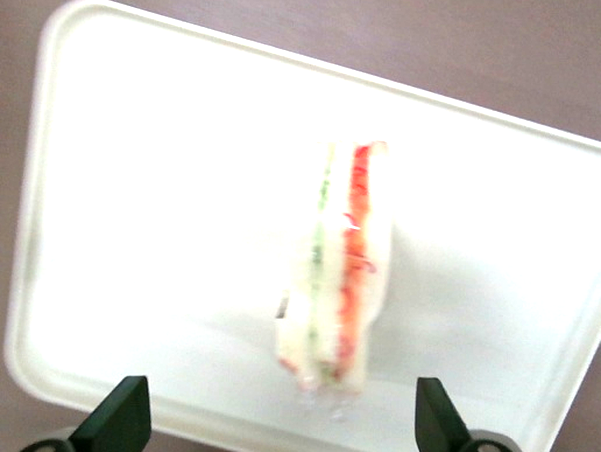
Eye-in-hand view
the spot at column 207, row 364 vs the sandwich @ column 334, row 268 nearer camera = The sandwich @ column 334, row 268.
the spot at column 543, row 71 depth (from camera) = 260 millimeters.
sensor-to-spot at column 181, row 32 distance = 273 millimeters.
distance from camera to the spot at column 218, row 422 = 325 millimeters.
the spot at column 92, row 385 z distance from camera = 327 millimeters.
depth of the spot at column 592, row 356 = 290 millimeters.
